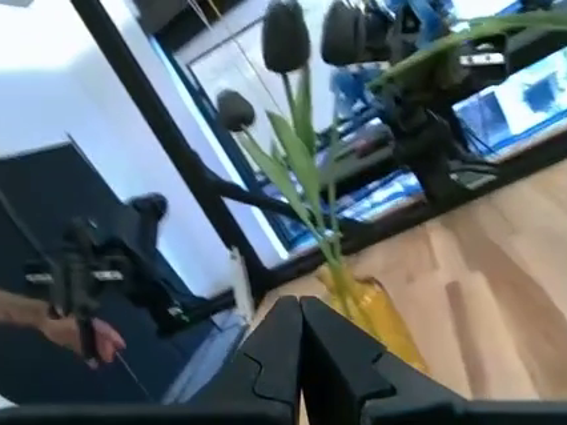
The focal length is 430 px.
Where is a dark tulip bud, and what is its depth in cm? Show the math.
Pixel: (285, 37)
Edges: (262, 36), (309, 36)
Apparent span = 309 - 262 = 47 px
True span: about 3.2 cm
Distance from the camera = focal length * true span / apparent span = 430 * 3.2 / 47 = 29.3 cm
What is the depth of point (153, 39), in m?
3.257
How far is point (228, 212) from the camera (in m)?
0.795
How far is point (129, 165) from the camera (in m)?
3.248
